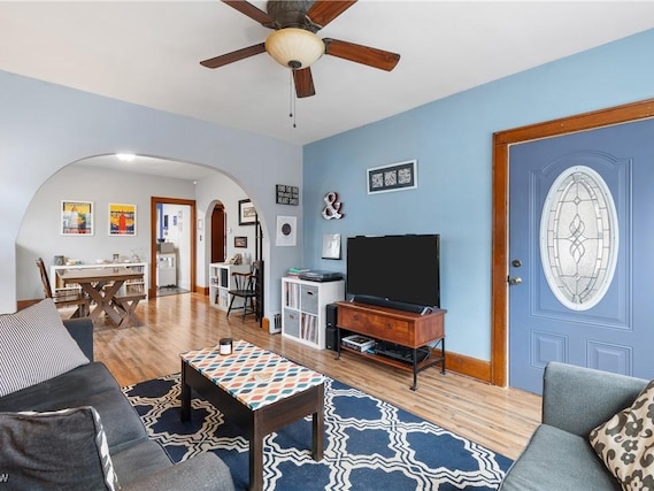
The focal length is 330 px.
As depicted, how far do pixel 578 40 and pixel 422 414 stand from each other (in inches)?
106

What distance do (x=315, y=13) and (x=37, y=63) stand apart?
2.23 m

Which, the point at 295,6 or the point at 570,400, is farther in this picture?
the point at 295,6

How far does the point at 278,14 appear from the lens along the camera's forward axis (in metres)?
1.76

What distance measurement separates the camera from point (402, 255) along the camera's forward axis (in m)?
3.11

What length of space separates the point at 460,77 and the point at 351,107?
1.01 metres

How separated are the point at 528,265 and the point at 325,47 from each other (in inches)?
85.6

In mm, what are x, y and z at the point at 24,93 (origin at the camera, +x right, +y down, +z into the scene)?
(-2413, -1209, 2556)

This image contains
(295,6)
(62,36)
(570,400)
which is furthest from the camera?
(62,36)

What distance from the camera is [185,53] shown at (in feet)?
7.53

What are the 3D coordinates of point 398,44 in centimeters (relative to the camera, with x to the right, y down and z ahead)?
(47, -134, 225)

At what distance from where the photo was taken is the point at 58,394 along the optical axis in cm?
159

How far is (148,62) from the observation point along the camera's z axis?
2.40 meters

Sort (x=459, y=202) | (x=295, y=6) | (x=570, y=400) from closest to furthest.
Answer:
(x=570, y=400) < (x=295, y=6) < (x=459, y=202)

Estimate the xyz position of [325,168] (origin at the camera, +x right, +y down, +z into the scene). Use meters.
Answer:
(-0.02, -0.99, 4.28)

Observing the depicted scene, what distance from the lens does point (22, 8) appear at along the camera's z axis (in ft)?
5.97

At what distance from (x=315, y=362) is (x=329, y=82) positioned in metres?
2.56

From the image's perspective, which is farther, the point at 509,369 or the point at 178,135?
the point at 178,135

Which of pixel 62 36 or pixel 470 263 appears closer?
pixel 62 36

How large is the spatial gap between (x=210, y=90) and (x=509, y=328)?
10.5 feet

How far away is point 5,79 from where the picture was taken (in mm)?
2476

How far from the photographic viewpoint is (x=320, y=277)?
12.5 ft

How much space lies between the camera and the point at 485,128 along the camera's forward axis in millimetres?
2877
